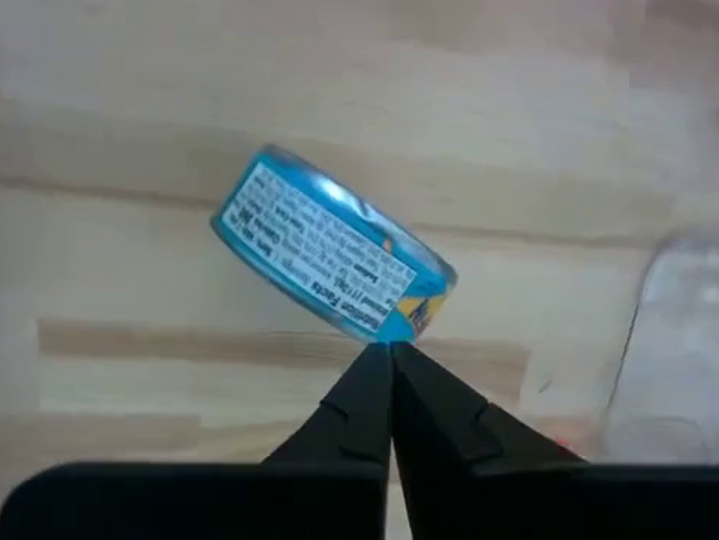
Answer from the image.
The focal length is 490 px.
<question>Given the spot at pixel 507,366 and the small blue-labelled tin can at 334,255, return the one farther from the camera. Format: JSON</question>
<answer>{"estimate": "spot at pixel 507,366"}</answer>
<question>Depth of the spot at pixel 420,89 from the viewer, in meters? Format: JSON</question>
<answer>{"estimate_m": 0.210}</answer>
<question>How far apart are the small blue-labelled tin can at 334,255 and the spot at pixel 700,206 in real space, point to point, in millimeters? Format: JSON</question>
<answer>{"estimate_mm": 228}</answer>
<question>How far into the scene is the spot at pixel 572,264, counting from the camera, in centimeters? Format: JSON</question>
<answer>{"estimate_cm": 25.2}</answer>
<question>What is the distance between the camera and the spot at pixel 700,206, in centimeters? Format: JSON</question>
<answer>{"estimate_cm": 26.1}</answer>
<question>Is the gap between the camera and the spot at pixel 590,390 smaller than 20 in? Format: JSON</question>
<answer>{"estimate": true}</answer>
